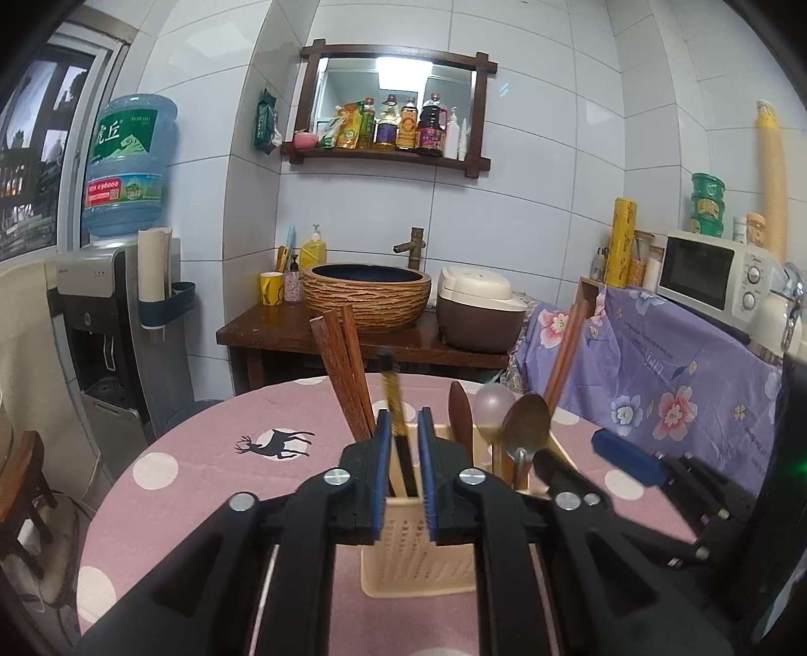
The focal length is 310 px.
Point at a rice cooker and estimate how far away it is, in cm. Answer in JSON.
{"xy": [480, 315], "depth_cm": 71.4}
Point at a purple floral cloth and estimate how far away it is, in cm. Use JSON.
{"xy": [654, 374], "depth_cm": 70.5}
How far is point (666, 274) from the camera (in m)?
0.77
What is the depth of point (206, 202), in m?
0.66
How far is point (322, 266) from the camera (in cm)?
95.6
